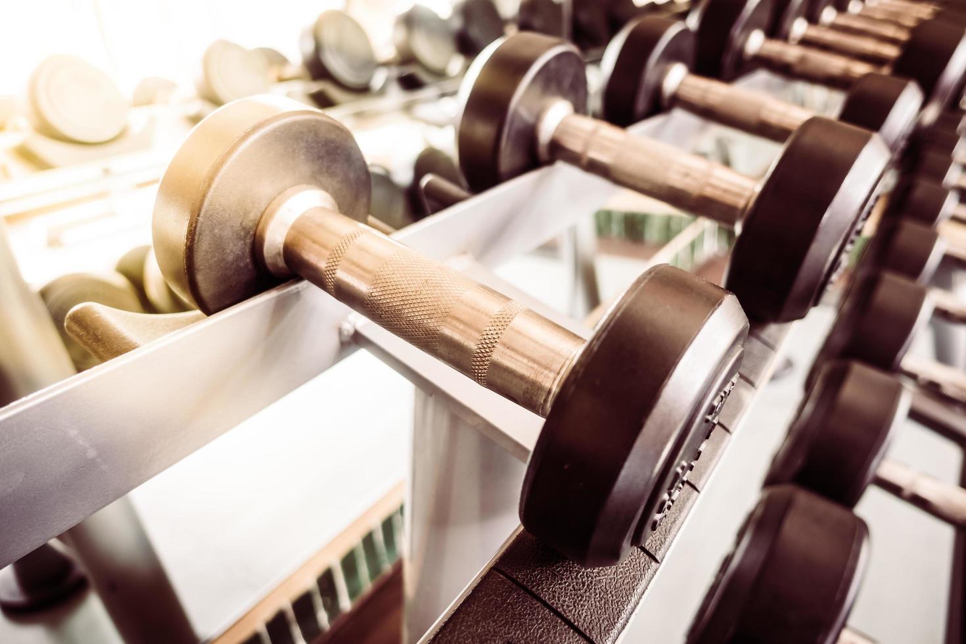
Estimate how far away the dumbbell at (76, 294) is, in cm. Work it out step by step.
Endpoints: (55, 278), (97, 363)
Physical span ≈ 8.3 cm
Apparent span = √((97 - 55)² + (363 - 278)²) = 95 px
Focal length ≈ 600 px
Depth = focal length × physical span / apparent span = 600 × 8.3 / 95 = 52.4 cm
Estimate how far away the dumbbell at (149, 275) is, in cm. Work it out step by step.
Endpoints: (129, 249), (173, 312)
Physical span ≈ 7.2 cm
Apparent span = √((173 - 129)² + (312 - 249)²) = 77 px
Depth = focal length × physical span / apparent span = 600 × 7.2 / 77 = 56.1 cm
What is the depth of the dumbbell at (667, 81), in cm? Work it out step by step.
Endpoints: (600, 65), (922, 103)
Physical span ≈ 39.1 cm
Apparent span = √((922 - 600)² + (103 - 65)²) = 324 px
Depth = focal length × physical span / apparent span = 600 × 39.1 / 324 = 72.4 cm
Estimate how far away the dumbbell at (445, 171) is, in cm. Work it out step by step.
Endpoints: (428, 146), (428, 215)
Physical span ≈ 8.9 cm
Apparent span = 215 - 146 = 69 px
Depth = focal length × physical span / apparent span = 600 × 8.9 / 69 = 77.4 cm
